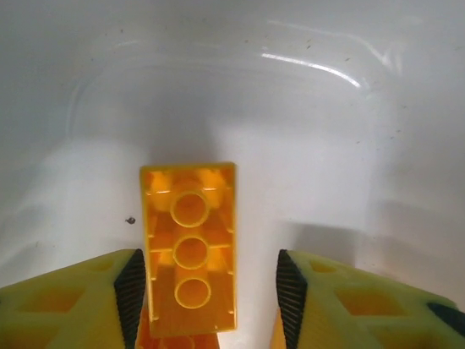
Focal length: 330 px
The yellow brick at x=189, y=248 within 0.04 meters of the fingers' ends? Yes or no?

Yes.

